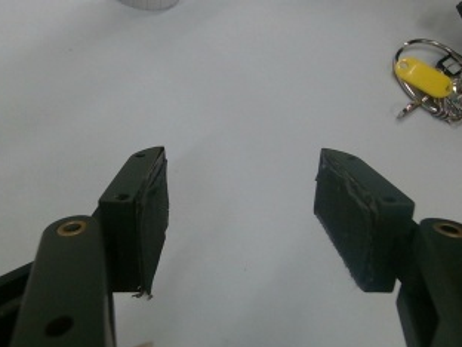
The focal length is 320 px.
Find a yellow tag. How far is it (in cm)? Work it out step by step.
Position in the image: (421, 76)
Edge pixels: (397, 62), (450, 91)
Size in the image = sqrt((450 - 397)^2 + (91 - 62)^2) = 60 px
True size: about 4.7 cm
Distance = focal length * true size / size in the image = 320 * 4.7 / 60 = 25.1 cm
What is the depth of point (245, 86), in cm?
22.6
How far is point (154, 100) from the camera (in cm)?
20.2
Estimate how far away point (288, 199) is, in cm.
19.5
